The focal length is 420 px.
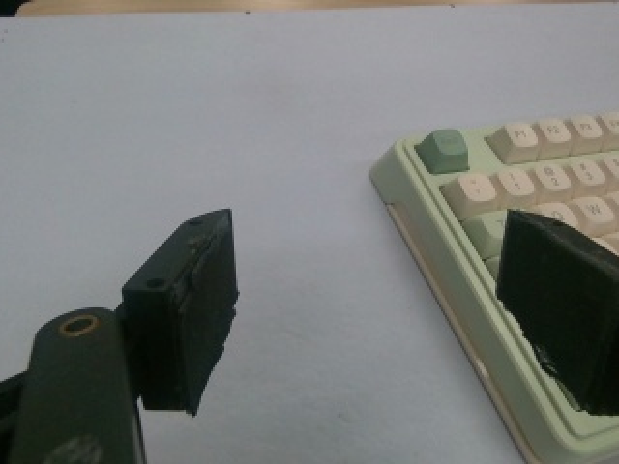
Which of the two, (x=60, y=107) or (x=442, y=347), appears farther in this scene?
(x=60, y=107)

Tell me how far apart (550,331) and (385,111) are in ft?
0.687

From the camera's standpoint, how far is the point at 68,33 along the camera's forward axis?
31.2 cm

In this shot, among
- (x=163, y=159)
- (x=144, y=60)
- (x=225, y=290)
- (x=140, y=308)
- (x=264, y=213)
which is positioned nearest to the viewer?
(x=140, y=308)

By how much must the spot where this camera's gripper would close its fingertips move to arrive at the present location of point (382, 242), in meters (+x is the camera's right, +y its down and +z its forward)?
(0.019, 0.003, 0.081)

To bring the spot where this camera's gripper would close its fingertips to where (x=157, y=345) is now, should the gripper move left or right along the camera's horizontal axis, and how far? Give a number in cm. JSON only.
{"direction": "left", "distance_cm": 3.9}

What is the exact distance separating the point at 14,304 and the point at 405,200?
0.530ft

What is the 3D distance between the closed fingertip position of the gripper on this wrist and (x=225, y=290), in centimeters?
3.9

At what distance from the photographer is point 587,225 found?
163mm

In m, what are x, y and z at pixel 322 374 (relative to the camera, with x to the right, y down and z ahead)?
(0.005, 0.050, 0.148)

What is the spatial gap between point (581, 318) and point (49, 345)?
0.088 meters

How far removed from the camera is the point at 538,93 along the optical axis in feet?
0.968

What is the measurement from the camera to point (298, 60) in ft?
1.000

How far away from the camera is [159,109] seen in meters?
0.252

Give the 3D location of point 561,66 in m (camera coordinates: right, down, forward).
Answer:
(0.203, -0.133, 0.328)

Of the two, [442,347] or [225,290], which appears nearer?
[225,290]

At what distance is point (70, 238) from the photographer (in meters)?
0.183

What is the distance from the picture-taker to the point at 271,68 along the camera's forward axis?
0.967 ft

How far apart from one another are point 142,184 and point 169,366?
15.6 cm

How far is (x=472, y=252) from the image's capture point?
0.510 ft

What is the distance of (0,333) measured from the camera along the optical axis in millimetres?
153

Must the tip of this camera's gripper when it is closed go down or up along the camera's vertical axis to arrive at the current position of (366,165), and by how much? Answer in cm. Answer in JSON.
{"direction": "up", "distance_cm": 3.8}

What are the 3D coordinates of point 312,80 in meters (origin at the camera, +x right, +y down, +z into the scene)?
(0.002, -0.104, 0.287)

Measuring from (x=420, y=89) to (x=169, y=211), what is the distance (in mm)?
190

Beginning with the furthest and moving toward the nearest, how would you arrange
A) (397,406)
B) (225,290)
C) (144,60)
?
(144,60)
(397,406)
(225,290)

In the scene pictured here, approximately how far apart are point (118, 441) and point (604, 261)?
7.9 centimetres

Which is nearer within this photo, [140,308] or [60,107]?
[140,308]
